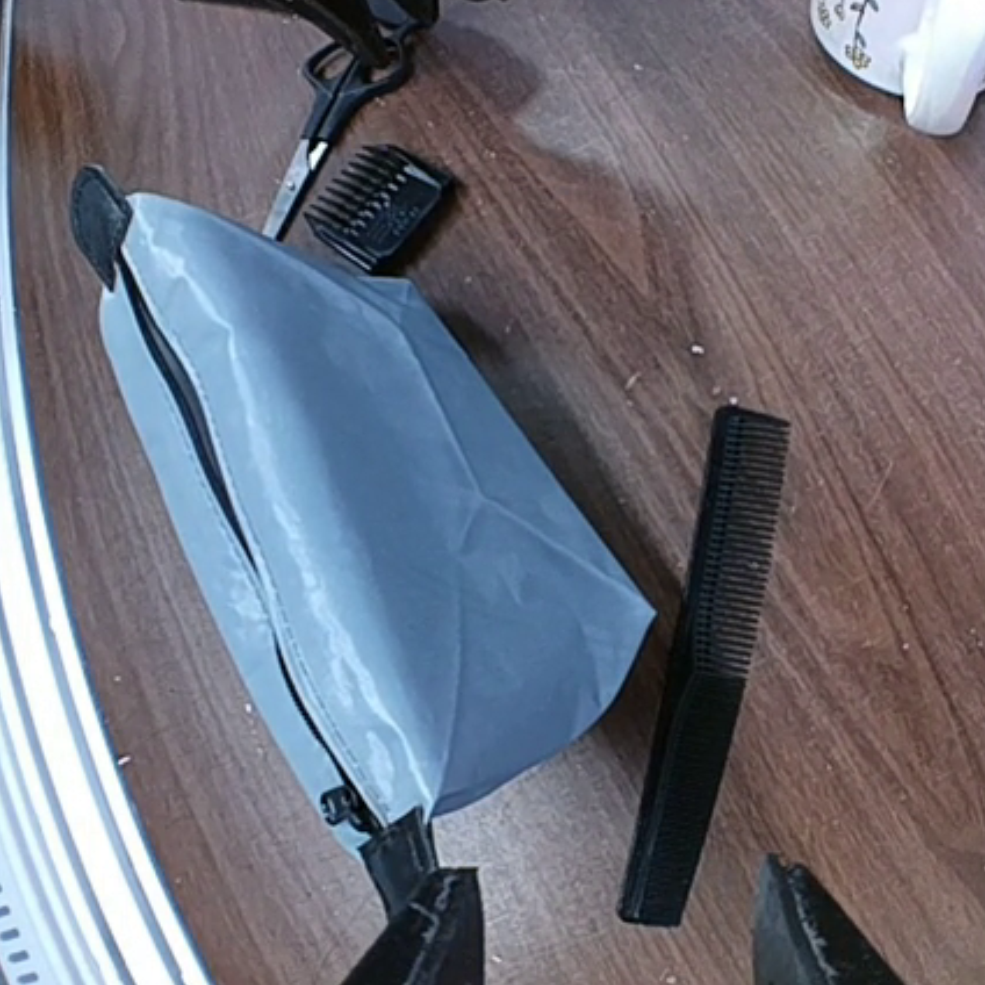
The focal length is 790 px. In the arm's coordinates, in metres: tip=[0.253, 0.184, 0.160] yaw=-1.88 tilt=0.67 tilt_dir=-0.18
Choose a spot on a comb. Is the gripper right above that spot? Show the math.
Comb: at (728, 570)
Spot straight below the gripper: (662, 773)
Gap right in the image ≈ 0.021 m
Gap up in the image ≈ 0.065 m
Image right, in the arm's axes = (cos(yaw), sin(yaw)) = (cos(-1.88), sin(-1.88)) = (-0.304, -0.953)
Image up, in the arm's axes = (-sin(yaw), cos(yaw)) = (0.953, -0.304)
Move = gap right × image right + gap up × image up = 0.021 × (-0.304, -0.953) + 0.065 × (0.953, -0.304) = (0.056, -0.040) m
Goal = tip + move = (0.253, 0.184) + (0.056, -0.040) = (0.309, 0.144) m
Length of the move = √(0.056² + (-0.040)²) = 0.069 m
Lined up (within 0.02 m)? 0.069 ≥ 0.02, so no
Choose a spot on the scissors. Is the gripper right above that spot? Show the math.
Scissors: at (347, 87)
Spot straight below the gripper: (662, 773)
Gap right in the image ≈ -0.129 m
Gap up in the image ≈ 0.280 m
Image right, in the arm's axes = (cos(yaw), sin(yaw)) = (cos(-1.88), sin(-1.88)) = (-0.304, -0.953)
Image up, in the arm's axes = (-sin(yaw), cos(yaw)) = (0.953, -0.304)
Move = gap right × image right + gap up × image up = -0.129 × (-0.304, -0.953) + 0.280 × (0.953, -0.304) = (0.306, 0.038) m
Goal = tip + move = (0.253, 0.184) + (0.306, 0.038) = (0.559, 0.222) m
Length of the move = √(0.306² + 0.038²) = 0.308 m
Lined up (within 0.02 m)? 0.308 ≥ 0.02, so no
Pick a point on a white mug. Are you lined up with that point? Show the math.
White mug: at (914, 10)
Spot straight below the gripper: (662, 773)
Gap right in the image ≈ 0.100 m
Gap up in the image ≈ 0.243 m
Image right, in the arm's axes = (cos(yaw), sin(yaw)) = (cos(-1.88), sin(-1.88)) = (-0.304, -0.953)
Image up, in the arm's axes = (-sin(yaw), cos(yaw)) = (0.953, -0.304)
Move = gap right × image right + gap up × image up = 0.100 × (-0.304, -0.953) + 0.243 × (0.953, -0.304) = (0.201, -0.169) m
Goal = tip + move = (0.253, 0.184) + (0.201, -0.169) = (0.454, 0.015) m
Length of the move = √(0.201² + (-0.169)²) = 0.263 m
Lined up (within 0.02 m)? 0.263 ≥ 0.02, so no
